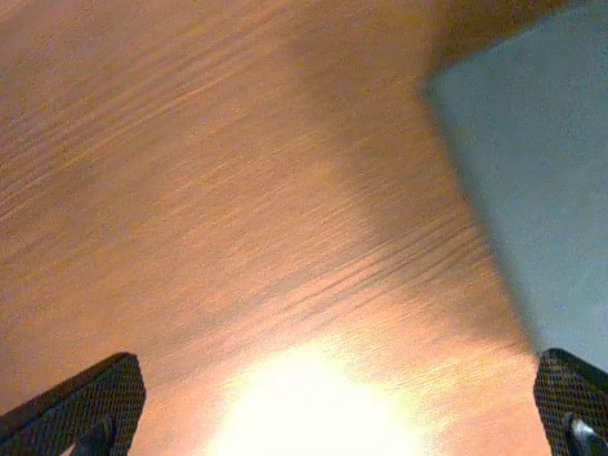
(1) By how much, and which way, is the bright white glare at pixel (303, 412) off to the side of the gripper? Use cm. No need to be exact. Say it as you would aloud.
Solution: Left by three centimetres
(2) The bright white glare at pixel (303, 412) relative to the end effector axis, up/down, as seen from the wrist camera? Use cm. No need to be exact. Say it as you would aloud.
Solution: Down by eighteen centimetres
(3) What is the remaining forward travel for the fingers to reach the bright white glare at pixel (303, 412)? Use cm. No need to be exact. Say it as you would aloud.
Solution: Fourteen centimetres
